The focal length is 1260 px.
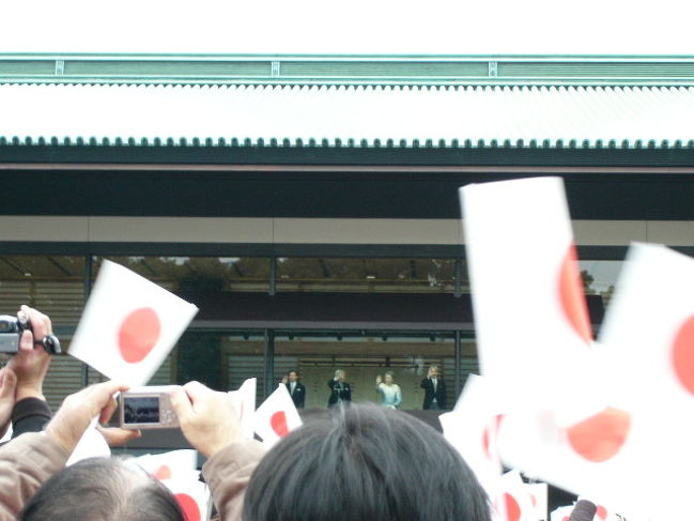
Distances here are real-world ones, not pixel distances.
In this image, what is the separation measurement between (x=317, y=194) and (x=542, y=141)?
252 cm

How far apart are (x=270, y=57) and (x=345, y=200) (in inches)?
205

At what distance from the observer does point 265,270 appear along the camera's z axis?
41.9 ft

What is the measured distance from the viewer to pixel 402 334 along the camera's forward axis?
12.4m

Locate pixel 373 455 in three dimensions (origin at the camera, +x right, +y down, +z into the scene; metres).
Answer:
(0.03, 0.25, 1.60)

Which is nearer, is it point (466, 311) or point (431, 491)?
point (431, 491)

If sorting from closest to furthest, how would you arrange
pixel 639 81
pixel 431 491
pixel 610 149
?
pixel 431 491 → pixel 610 149 → pixel 639 81

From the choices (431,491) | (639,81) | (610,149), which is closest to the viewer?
(431,491)

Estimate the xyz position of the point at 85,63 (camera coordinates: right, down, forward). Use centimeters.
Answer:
(-360, -271, 1730)

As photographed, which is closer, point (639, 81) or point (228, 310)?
point (228, 310)

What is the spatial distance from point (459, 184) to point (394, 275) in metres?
1.26

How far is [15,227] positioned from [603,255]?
235 inches

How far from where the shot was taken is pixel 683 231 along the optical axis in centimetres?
1254

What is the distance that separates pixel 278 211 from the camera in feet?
41.6

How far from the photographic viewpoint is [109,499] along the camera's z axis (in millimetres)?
1770

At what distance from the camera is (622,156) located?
11.0m

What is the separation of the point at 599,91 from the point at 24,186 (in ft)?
24.5

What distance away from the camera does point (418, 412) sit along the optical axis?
40.1 feet

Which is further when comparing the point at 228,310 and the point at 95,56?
the point at 95,56

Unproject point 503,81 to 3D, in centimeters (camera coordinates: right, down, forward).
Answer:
(206, -236, 1661)

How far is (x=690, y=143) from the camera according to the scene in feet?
35.5

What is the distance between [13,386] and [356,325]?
968 centimetres

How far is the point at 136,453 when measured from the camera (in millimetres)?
12470
